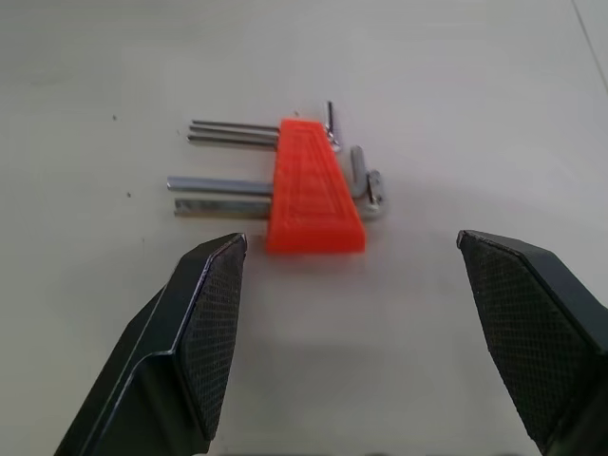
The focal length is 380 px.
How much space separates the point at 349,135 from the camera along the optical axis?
0.462ft

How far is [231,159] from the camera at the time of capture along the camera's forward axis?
13.0 centimetres

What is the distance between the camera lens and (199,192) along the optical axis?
122 millimetres

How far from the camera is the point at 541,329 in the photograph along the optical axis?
6.7 centimetres

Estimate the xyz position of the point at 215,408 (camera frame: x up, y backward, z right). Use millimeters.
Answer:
(-35, -71, -16)

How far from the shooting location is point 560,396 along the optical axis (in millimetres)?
62

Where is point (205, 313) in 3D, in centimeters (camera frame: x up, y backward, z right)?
(-1.6, -6.9, -1.7)

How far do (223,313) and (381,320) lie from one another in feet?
0.179

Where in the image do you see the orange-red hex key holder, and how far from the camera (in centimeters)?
(313, 187), 11.6 centimeters

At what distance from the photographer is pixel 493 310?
0.084 metres

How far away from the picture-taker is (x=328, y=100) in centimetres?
14.7

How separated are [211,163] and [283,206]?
34mm

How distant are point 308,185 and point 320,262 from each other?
25mm

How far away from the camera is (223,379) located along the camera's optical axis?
0.077m

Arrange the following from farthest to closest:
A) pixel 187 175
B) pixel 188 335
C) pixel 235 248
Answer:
pixel 187 175, pixel 235 248, pixel 188 335

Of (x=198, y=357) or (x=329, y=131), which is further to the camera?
(x=329, y=131)

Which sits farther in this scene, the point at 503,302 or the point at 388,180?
the point at 388,180
